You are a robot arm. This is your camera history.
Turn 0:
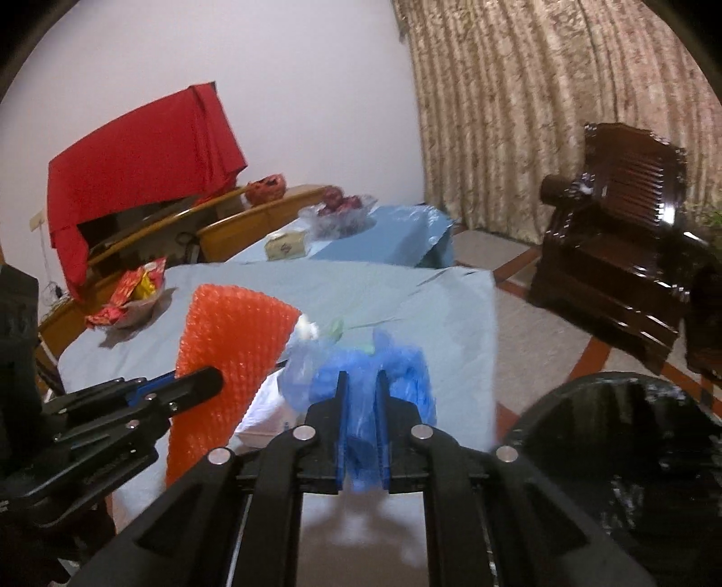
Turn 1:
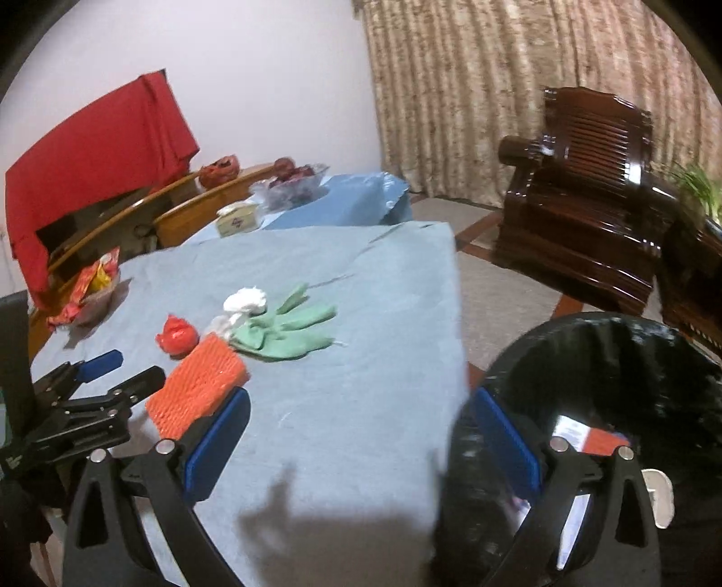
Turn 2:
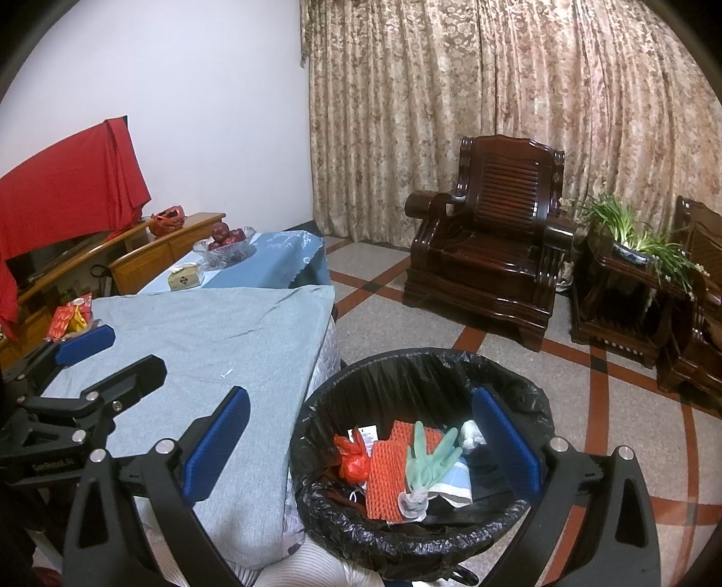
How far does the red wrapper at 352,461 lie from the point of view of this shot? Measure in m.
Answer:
0.361 m
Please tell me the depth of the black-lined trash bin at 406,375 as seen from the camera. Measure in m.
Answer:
0.453 m
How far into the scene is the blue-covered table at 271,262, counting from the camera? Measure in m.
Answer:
0.932 m
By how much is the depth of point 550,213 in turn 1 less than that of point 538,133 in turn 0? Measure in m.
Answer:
0.468 m
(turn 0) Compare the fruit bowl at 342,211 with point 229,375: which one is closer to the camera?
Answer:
point 229,375
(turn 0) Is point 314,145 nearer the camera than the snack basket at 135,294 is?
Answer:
no
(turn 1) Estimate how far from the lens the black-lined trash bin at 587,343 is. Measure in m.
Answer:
0.220 m
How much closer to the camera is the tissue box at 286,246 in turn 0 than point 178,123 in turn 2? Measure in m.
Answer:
0.606 m
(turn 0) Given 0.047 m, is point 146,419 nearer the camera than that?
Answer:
no
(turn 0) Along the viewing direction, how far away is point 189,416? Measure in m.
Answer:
0.129 m
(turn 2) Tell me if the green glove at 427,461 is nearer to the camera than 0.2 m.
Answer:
no
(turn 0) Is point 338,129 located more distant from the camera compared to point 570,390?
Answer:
yes
